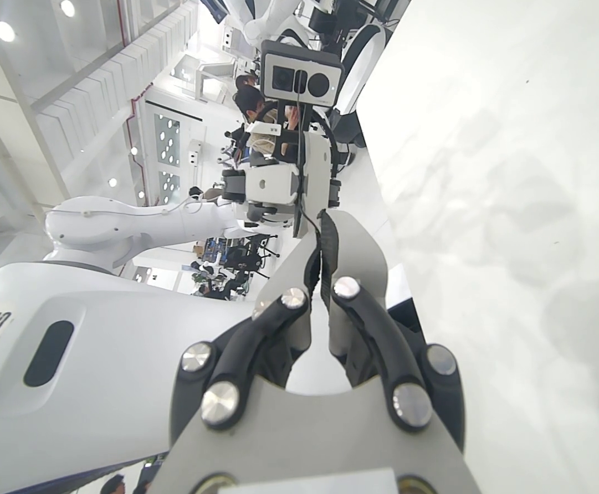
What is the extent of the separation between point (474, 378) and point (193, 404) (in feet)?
0.710

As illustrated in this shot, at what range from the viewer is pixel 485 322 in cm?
18.7

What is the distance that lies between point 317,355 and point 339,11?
8.417ft

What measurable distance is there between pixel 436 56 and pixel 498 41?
94mm

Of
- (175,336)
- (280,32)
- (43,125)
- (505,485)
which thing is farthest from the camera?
(43,125)

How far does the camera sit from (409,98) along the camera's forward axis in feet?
1.087

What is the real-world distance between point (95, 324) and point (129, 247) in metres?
0.217

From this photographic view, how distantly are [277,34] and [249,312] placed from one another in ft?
4.444

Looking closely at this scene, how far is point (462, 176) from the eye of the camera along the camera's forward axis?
22.8cm

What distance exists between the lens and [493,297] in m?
0.183

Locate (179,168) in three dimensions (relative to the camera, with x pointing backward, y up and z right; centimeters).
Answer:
(-544.9, 170.8, -244.3)

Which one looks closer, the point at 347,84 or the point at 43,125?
the point at 347,84

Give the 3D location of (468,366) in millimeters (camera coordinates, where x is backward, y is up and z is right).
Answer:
(-195, -96, 141)

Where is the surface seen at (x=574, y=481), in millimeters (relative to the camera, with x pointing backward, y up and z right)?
(-128, -130, 154)

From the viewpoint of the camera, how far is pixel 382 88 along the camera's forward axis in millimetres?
410

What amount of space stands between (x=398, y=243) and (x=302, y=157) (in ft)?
0.712

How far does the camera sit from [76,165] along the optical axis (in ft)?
14.057

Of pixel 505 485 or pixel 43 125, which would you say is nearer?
pixel 505 485

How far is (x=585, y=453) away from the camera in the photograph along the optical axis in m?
0.125

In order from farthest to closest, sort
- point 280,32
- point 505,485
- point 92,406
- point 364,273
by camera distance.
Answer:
point 280,32 → point 92,406 → point 505,485 → point 364,273

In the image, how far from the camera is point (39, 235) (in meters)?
4.418

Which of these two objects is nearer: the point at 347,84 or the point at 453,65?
the point at 453,65

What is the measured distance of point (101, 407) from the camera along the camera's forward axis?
1.085 ft
